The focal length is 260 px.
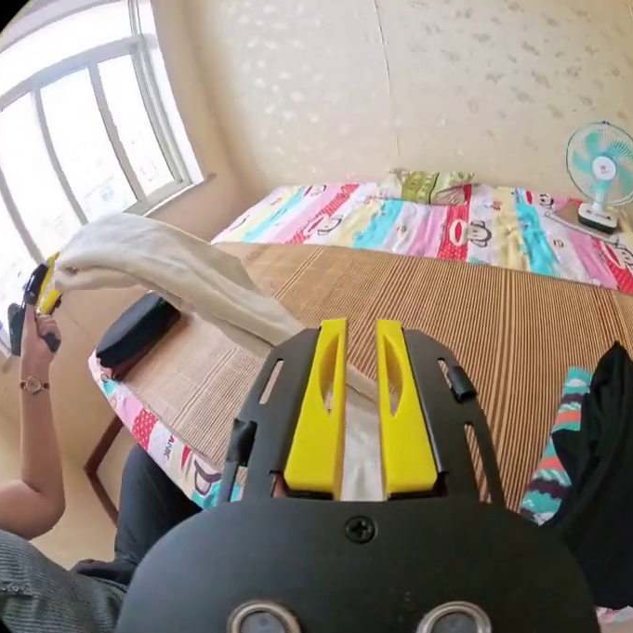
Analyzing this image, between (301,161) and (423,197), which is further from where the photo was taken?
(301,161)

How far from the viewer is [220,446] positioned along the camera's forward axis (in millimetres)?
540

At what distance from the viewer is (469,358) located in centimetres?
52.0

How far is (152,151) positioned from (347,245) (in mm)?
1832

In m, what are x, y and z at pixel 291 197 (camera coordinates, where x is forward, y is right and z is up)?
(1.681, -0.189, 0.802)

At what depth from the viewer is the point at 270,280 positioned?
988mm

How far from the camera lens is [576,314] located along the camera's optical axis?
1.566 feet

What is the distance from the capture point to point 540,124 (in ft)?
2.414

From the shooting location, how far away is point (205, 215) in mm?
1854

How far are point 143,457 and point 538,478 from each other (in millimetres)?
921

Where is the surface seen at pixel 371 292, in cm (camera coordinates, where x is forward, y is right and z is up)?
(78.1, 16.5, 7.5)

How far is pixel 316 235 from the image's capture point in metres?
1.159

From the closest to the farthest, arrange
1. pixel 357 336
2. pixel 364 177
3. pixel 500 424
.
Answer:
pixel 500 424
pixel 357 336
pixel 364 177

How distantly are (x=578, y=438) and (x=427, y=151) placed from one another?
4.853ft

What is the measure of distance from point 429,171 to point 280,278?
1.062 metres

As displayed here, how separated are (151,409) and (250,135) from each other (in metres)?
1.904

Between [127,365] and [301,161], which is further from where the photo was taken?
[301,161]

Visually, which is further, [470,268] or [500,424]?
[470,268]

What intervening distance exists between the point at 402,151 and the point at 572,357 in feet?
4.448

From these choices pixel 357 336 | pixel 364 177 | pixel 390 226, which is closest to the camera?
pixel 357 336

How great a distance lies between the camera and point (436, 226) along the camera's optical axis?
0.989 m

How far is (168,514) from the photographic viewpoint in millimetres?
493

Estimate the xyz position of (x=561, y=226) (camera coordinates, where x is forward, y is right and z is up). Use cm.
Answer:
(75.2, 102.7, 41.3)
